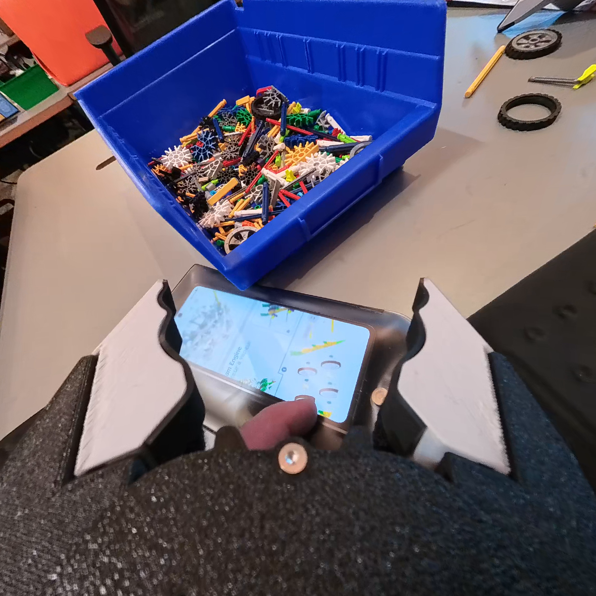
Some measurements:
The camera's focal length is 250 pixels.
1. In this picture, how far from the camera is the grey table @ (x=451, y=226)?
Around 0.197m.
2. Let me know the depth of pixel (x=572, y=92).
0.227m from the camera.
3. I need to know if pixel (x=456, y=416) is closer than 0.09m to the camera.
yes
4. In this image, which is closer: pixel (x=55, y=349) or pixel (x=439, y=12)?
The closer one is pixel (x=439, y=12).
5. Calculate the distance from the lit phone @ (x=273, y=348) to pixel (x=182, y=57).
Around 0.364m, point to point.
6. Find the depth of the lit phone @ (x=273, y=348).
0.166m.
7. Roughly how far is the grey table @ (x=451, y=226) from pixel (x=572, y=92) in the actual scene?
~0.186m
